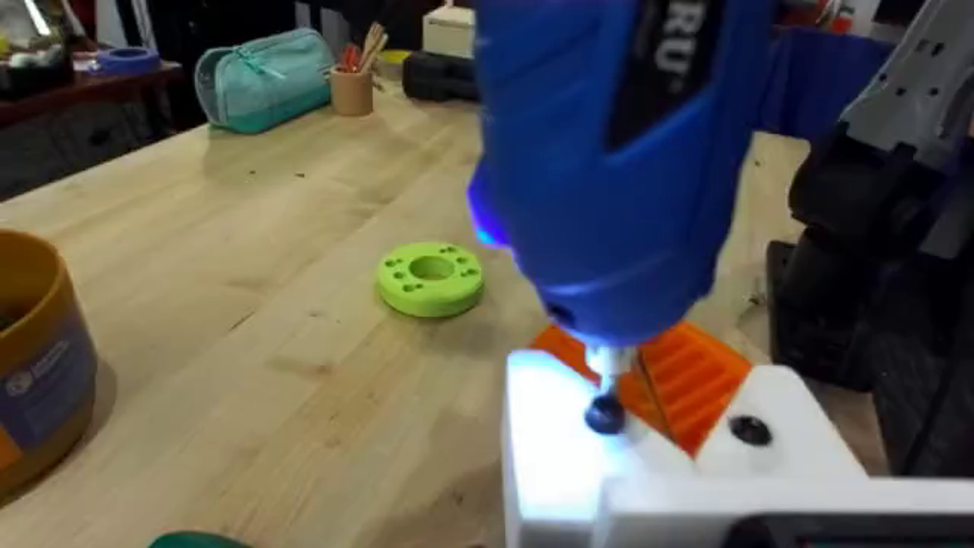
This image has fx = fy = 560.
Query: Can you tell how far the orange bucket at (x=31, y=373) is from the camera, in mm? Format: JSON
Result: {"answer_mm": 272}
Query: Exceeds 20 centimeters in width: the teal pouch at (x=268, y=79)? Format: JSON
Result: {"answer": false}
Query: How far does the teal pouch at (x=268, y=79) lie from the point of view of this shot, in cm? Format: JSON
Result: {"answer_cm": 71.1}
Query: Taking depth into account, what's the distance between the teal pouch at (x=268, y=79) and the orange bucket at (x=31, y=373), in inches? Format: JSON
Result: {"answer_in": 21.1}
